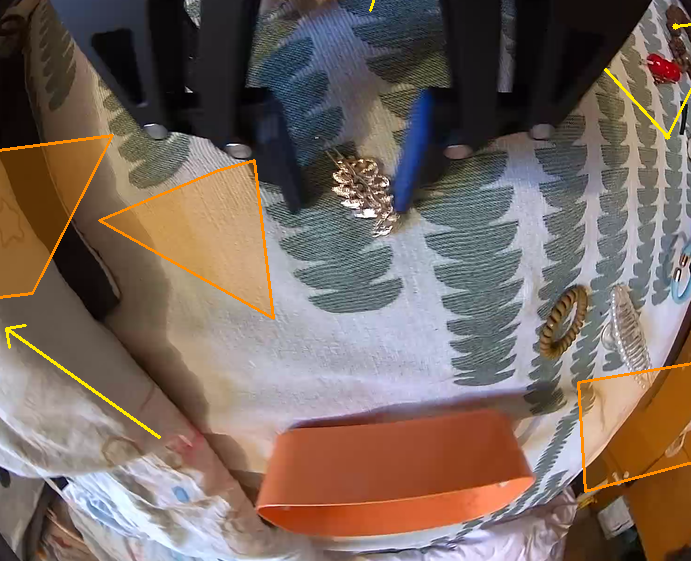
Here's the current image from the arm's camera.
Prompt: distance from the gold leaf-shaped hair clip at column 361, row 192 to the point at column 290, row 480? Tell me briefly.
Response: I'd say 6.8 in.

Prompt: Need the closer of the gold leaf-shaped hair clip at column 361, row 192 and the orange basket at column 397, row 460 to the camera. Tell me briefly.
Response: I'd say the gold leaf-shaped hair clip.

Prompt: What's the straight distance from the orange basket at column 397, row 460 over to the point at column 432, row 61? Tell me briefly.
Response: Best guess: 8.4 in.

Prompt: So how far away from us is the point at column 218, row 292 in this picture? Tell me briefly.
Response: 5.7 in, roughly.

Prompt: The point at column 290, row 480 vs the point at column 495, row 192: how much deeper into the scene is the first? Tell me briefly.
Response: That's about 1.5 in.

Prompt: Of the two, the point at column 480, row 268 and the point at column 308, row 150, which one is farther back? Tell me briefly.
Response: The more distant is the point at column 480, row 268.

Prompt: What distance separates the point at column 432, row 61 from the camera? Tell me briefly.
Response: Somewhere near 3.5 in.

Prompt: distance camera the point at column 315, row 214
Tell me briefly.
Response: About 4.8 in.

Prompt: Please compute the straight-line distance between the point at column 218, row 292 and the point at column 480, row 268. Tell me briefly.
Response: Just about 5.4 in.

